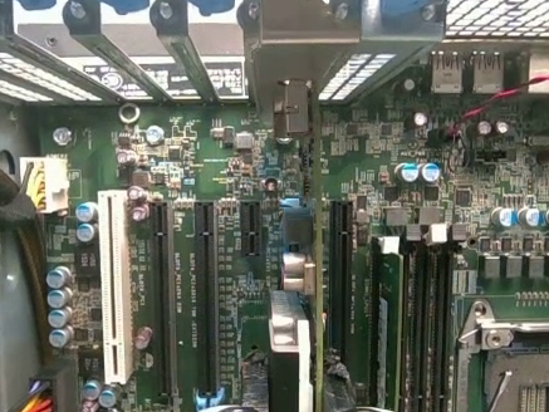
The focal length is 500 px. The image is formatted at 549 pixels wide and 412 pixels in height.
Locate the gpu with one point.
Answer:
(290,346)

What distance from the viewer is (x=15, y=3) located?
114 millimetres

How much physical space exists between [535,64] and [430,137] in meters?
0.050

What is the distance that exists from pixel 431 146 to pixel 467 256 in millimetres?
55

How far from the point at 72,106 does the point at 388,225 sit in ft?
0.500

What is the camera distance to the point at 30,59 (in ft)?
0.445

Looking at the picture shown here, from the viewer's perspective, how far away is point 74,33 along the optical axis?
11.6cm

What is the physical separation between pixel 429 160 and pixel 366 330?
8.5 centimetres

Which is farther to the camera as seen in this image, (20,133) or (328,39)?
(20,133)

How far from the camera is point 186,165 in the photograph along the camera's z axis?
0.226m

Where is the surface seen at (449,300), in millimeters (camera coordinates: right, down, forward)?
(81, 44, 230)

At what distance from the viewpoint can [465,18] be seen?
169 mm

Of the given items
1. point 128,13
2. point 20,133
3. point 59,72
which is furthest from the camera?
point 20,133

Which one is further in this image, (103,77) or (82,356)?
(82,356)

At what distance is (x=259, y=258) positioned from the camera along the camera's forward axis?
0.229 m

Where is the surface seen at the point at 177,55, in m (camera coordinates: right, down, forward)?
(-0.027, -0.042, 0.138)

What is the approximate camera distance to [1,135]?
0.203m

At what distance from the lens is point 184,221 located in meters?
0.227
